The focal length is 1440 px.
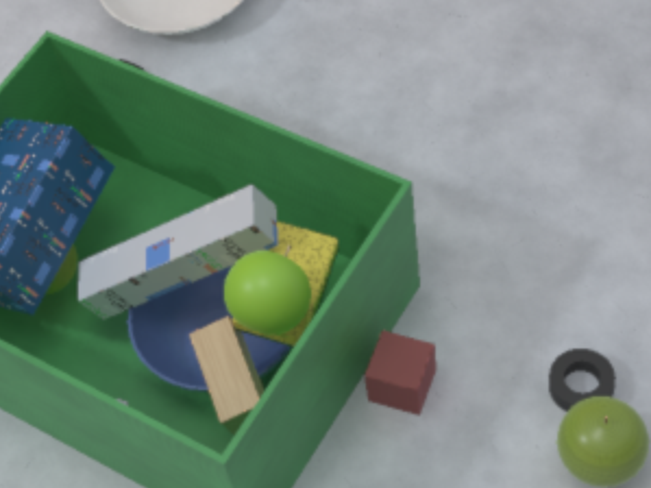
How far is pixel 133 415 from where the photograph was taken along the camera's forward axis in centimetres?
114.2

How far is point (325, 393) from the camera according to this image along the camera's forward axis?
1.258m

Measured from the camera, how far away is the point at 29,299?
1295mm

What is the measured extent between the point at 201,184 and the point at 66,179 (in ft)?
0.588

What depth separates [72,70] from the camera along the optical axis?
4.613 feet

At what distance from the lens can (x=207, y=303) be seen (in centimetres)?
138.4

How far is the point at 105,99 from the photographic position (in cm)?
141.6

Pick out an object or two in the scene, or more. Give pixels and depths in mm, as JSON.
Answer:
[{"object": "box", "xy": [18, 214], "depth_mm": 1276}]

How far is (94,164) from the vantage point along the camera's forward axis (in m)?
1.333

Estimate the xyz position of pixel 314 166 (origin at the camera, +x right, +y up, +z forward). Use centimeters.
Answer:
(-1.0, 7.0, 129.9)

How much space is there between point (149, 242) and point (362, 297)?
200 millimetres

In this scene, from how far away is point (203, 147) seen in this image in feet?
4.542

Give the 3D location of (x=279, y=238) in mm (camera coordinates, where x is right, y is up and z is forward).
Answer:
(-41, 5, 1269)
